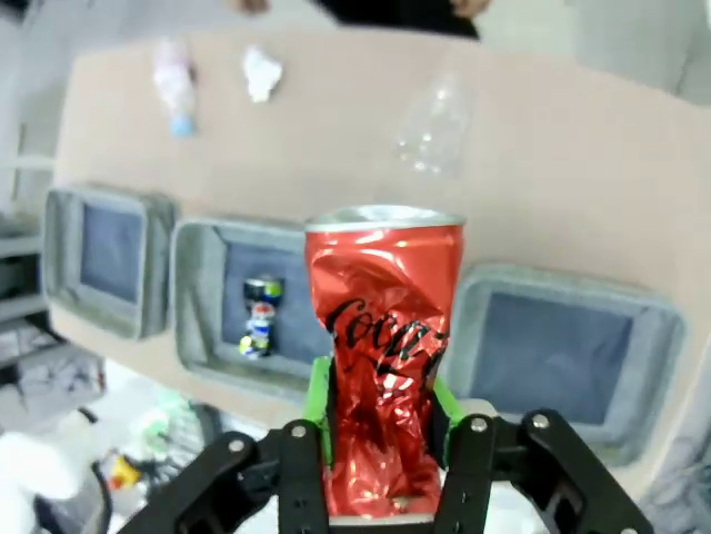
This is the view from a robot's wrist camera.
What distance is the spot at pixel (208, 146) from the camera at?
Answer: Approx. 564 millimetres
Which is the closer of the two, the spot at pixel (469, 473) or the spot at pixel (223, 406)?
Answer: The spot at pixel (469, 473)
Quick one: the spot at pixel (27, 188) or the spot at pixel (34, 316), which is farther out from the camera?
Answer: The spot at pixel (27, 188)
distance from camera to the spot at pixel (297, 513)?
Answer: Approx. 79 millimetres
